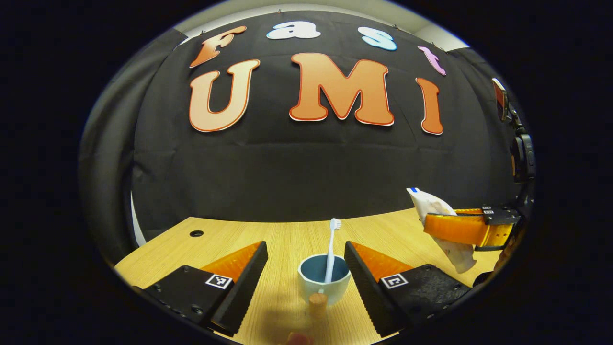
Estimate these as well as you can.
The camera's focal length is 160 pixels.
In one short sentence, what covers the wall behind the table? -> A black cloth covers the wall behind the table.
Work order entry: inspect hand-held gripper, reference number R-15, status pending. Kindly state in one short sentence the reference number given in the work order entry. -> The reference number is R-15.
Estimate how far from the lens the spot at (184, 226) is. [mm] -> About 456 mm.
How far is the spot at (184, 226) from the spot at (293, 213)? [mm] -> About 482 mm.
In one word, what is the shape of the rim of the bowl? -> Round
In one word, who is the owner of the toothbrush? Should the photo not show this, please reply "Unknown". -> Unknown
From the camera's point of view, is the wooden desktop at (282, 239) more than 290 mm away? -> Yep.
